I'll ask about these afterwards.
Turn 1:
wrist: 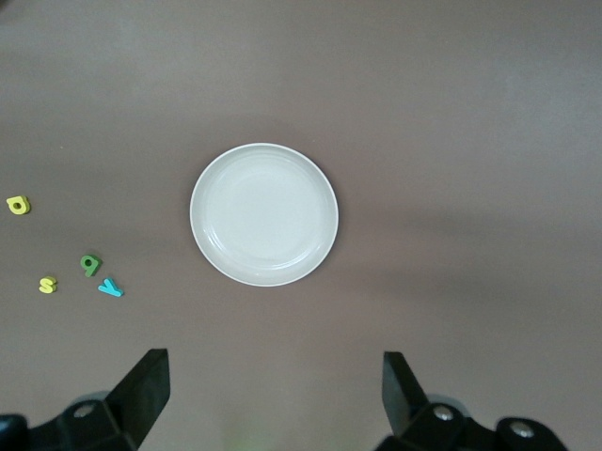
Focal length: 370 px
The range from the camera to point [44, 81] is 473 mm.
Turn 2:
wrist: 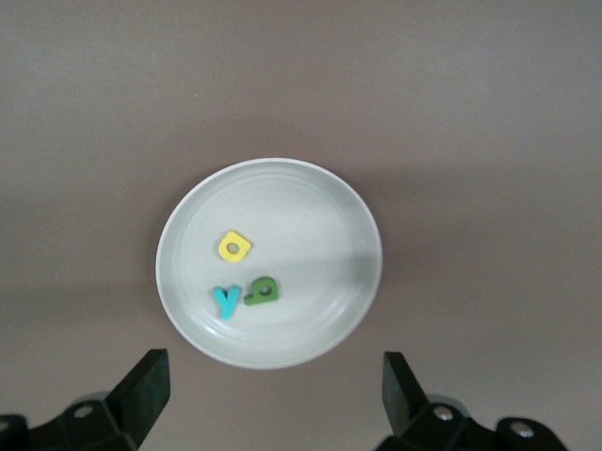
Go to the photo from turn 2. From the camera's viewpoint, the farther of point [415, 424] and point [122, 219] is point [122, 219].
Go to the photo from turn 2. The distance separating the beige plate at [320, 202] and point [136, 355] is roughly 229 mm.
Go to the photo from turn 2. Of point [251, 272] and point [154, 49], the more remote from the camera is point [251, 272].
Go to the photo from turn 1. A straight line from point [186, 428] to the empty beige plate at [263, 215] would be 406 mm long.
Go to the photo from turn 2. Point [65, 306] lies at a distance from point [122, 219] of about 98 mm.
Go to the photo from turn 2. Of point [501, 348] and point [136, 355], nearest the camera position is point [136, 355].
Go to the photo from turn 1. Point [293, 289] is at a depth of 540 mm.
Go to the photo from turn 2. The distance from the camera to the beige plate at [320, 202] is 325 mm.
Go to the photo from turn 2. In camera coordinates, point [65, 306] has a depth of 324 mm.
